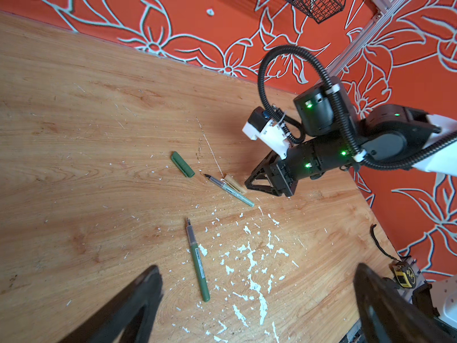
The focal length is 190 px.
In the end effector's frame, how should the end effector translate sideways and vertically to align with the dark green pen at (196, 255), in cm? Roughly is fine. left: 9, down: 17
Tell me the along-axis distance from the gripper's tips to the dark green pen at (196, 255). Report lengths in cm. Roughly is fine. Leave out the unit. 15
